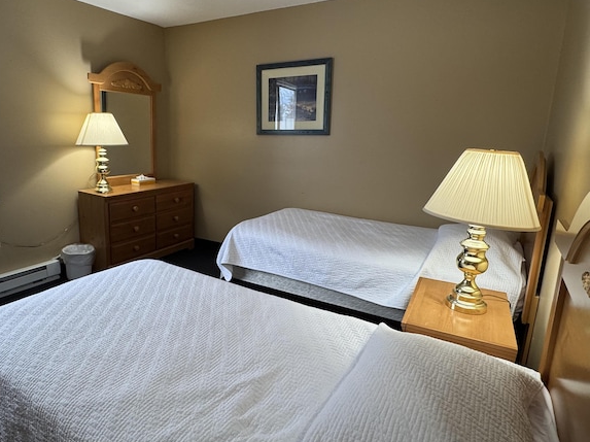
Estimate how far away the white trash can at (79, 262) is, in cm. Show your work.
Edges: (76, 243), (76, 279)
Real size ≈ 31.3 cm
Size in the image = 279 - 243 = 36 px
Focal length ≈ 380 px
Depth = focal length * real size / size in the image = 380 * 31.3 / 36 = 330.4 cm
